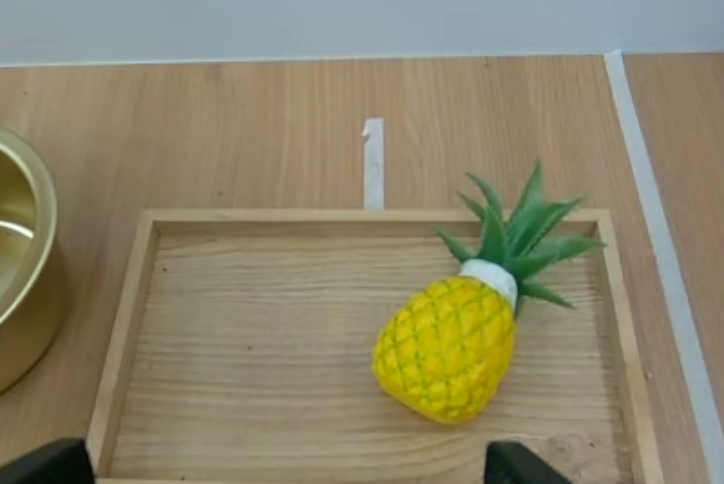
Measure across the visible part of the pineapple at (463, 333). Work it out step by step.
Physical size ≈ 11.4 cm
Opposite edges: (418, 410), (544, 200)
Size in the image = sqrt((544 - 418)^2 + (410 - 200)^2) = 245 px
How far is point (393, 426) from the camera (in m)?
0.340
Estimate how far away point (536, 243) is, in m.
0.339
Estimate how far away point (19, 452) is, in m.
0.349
